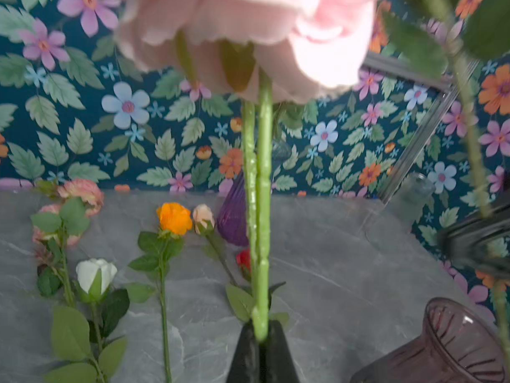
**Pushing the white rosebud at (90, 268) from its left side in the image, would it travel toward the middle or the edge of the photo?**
The middle

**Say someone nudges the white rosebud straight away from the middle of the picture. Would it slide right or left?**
Left

